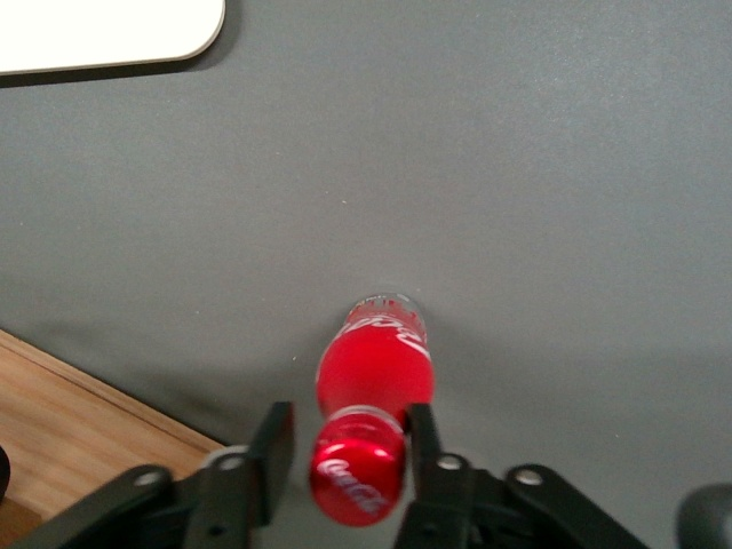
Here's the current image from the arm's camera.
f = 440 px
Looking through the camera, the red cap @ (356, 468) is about 125 millimetres away.
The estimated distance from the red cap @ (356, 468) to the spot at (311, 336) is 189 millimetres.
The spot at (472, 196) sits 293 millimetres from the camera.
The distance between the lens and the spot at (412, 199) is 295 millimetres.
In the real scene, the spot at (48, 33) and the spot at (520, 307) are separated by 362 millimetres, point to point.
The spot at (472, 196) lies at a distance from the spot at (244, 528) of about 251 millimetres.
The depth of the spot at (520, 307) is 301 millimetres.
